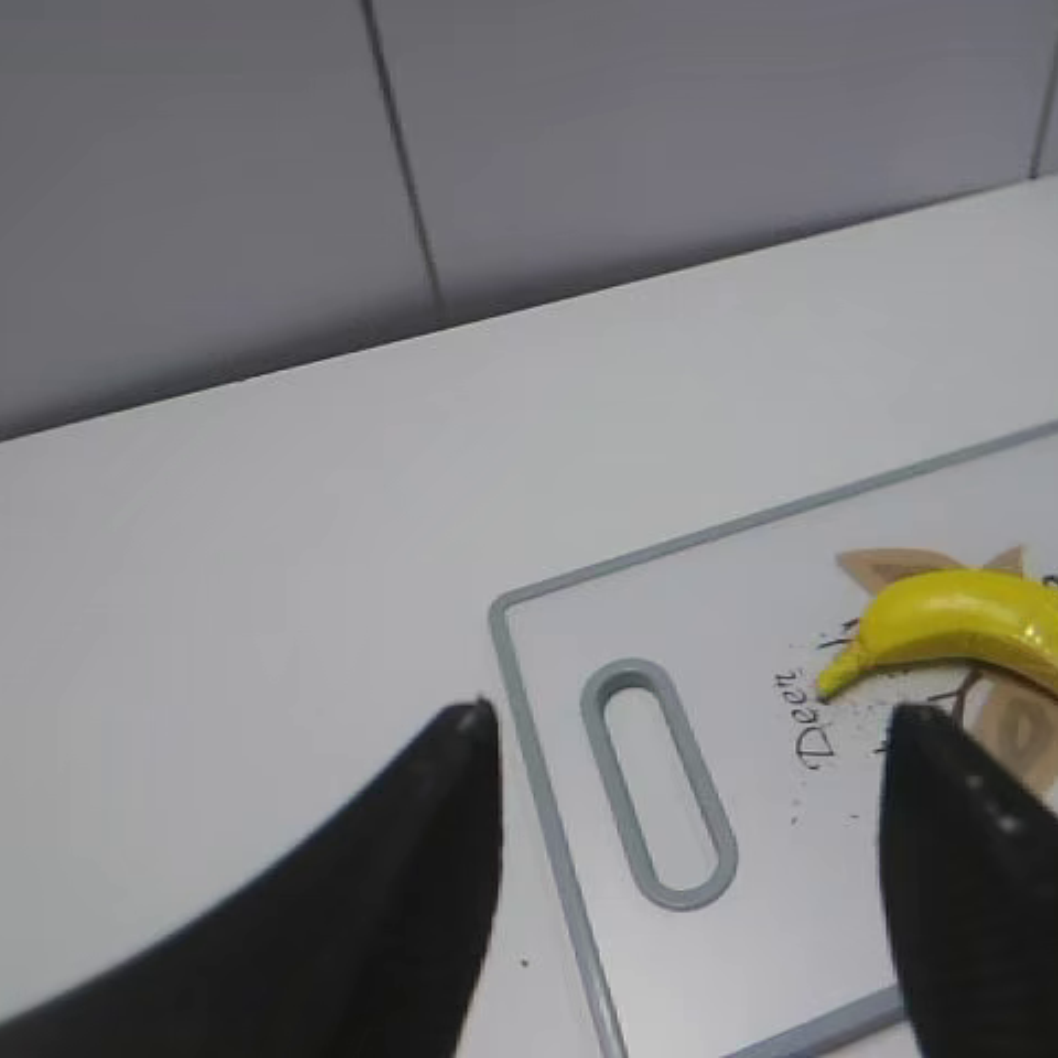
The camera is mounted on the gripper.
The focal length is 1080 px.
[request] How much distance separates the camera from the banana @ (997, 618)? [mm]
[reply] 427 millimeters
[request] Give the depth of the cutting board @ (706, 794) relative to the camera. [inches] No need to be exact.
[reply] 16 inches
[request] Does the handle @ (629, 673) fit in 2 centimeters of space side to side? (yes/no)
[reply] no
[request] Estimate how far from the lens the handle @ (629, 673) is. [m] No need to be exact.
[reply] 0.46 meters
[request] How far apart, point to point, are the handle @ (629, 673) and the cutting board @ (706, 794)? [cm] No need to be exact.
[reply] 7 centimeters
